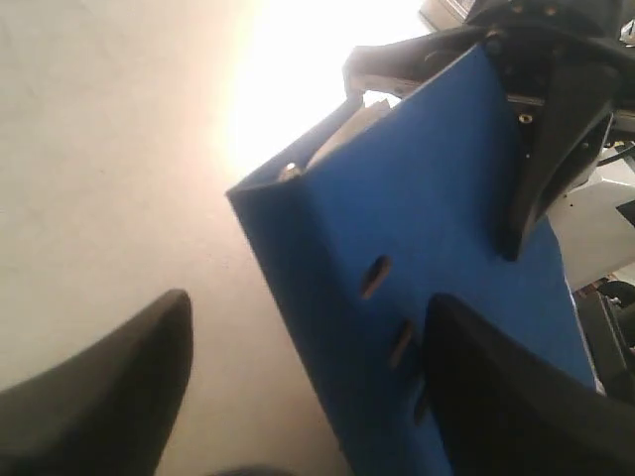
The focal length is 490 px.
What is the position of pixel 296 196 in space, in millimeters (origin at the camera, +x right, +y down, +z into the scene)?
(-4, -4, 99)

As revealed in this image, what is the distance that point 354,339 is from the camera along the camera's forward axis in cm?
10.7

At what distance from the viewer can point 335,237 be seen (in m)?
0.103

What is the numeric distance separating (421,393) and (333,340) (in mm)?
28

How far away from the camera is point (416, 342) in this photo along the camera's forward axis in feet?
0.391

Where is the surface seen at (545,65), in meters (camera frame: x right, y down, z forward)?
(0.092, -0.060, 0.198)

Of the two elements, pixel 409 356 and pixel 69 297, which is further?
pixel 69 297

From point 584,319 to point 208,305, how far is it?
1.627ft

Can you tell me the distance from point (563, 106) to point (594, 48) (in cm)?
3.3

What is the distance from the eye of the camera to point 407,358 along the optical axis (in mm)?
116

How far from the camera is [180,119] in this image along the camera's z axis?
0.278 m

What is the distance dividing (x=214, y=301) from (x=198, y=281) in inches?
0.45

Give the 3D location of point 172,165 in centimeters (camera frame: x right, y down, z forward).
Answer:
(-7.3, -2.6, 24.8)

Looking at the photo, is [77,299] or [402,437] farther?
[77,299]

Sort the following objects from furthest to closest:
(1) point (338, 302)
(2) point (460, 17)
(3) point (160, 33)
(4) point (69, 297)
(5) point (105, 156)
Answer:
(2) point (460, 17), (3) point (160, 33), (5) point (105, 156), (4) point (69, 297), (1) point (338, 302)

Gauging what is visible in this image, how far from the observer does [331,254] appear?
0.338 ft

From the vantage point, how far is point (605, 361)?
481 millimetres

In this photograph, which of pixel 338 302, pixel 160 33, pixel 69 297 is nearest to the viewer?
pixel 338 302

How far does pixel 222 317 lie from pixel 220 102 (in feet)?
0.539

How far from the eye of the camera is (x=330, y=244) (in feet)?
0.337

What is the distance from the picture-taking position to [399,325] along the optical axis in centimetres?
11.6

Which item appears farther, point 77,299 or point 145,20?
point 145,20

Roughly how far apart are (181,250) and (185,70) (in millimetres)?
150
